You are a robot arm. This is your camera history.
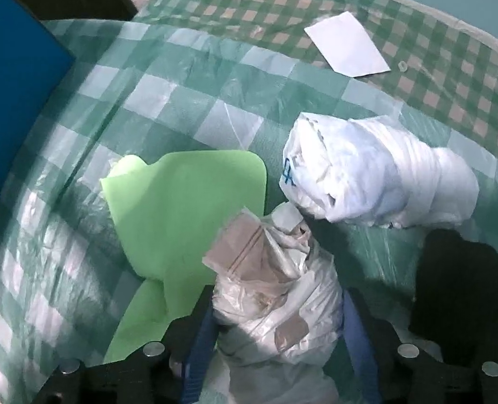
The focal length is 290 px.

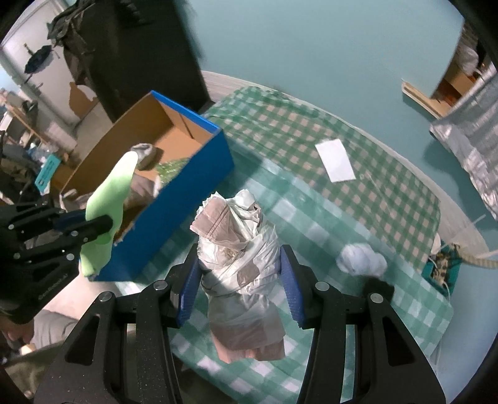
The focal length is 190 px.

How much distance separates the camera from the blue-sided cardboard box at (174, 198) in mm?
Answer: It's roughly 262 millimeters from the lens.
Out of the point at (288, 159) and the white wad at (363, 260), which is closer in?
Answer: It's the white wad at (363, 260).
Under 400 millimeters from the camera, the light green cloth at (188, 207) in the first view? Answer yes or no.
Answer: yes
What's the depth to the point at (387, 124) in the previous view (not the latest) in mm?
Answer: It's 112 millimeters away.
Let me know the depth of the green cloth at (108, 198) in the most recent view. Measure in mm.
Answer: Close to 150 millimeters.
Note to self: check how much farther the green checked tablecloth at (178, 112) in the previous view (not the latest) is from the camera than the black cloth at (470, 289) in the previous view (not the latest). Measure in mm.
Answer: Something like 93 millimeters.
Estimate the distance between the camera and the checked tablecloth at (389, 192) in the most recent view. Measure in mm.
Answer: Roughly 603 millimeters.
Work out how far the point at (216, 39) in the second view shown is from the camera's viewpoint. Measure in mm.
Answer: Somewhere near 653 millimeters.
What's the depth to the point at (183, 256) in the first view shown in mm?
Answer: Roughly 137 millimeters.
